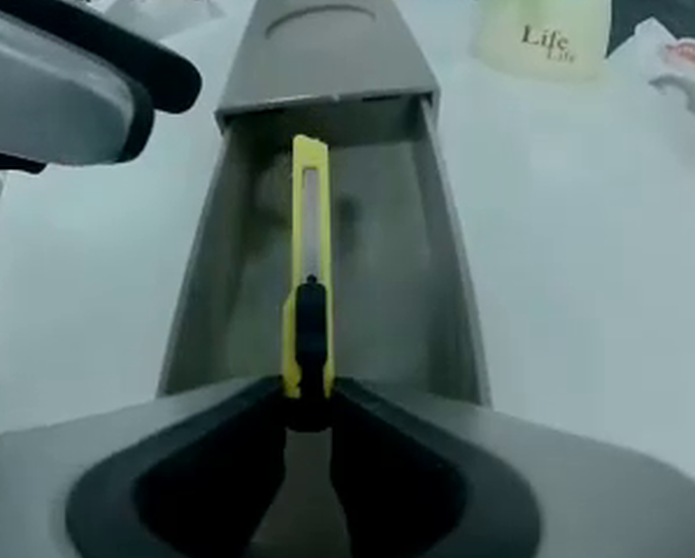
point (49, 259) to the slim yellow utility knife at pixel (310, 238) straight line:
0.21 metres
point (280, 142) to point (77, 233) straight line:
0.16 metres
point (598, 61) to point (565, 177) straight line:
0.15 metres
point (582, 96) to point (519, 282) straight line:
0.20 metres
the slim yellow utility knife at pixel (310, 238) observed depth:
0.12 metres
point (77, 233) vs point (582, 96) farther:
point (582, 96)
